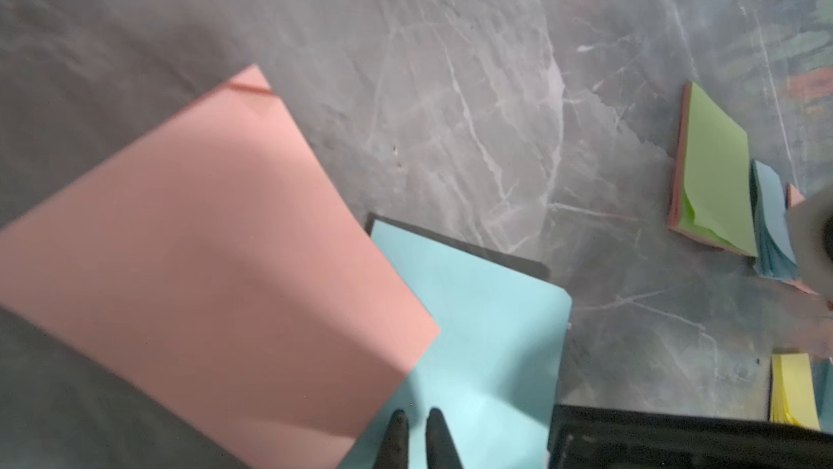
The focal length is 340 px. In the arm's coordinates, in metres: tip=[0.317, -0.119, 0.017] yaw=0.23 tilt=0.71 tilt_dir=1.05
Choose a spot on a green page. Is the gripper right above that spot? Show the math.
Green page: at (716, 213)
Where the gripper would land: (416, 421)
Offset right in the image ≈ 0.181 m
Offset up in the image ≈ 0.062 m
Image right, in the arm's axes = (cos(yaw), sin(yaw)) = (cos(0.23), sin(0.23)) = (0.974, 0.228)
Image up, in the arm's axes = (-sin(yaw), cos(yaw)) = (-0.228, 0.974)
Move = offset right × image right + offset up × image up = 0.181 × (0.974, 0.228) + 0.062 × (-0.228, 0.974) = (0.162, 0.102) m
Goal = tip + move = (0.317, -0.119) + (0.162, 0.102) = (0.479, -0.017) m
Length of the move = √(0.162² + 0.102²) = 0.191 m
Lined up (within 0.02 m)? 0.191 ≥ 0.02, so no
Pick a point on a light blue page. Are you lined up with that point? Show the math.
Light blue page: at (487, 372)
Where the gripper would land: (416, 421)
Offset right in the image ≈ 0.026 m
Offset up in the image ≈ 0.008 m
Image right, in the arm's axes = (cos(yaw), sin(yaw)) = (cos(0.23), sin(0.23)) = (0.974, 0.228)
Image up, in the arm's axes = (-sin(yaw), cos(yaw)) = (-0.228, 0.974)
Move = offset right × image right + offset up × image up = 0.026 × (0.974, 0.228) + 0.008 × (-0.228, 0.974) = (0.024, 0.014) m
Goal = tip + move = (0.317, -0.119) + (0.024, 0.014) = (0.341, -0.105) m
Length of the move = √(0.024² + 0.014²) = 0.028 m
Lined up (within 0.02 m)? 0.028 ≥ 0.02, so no
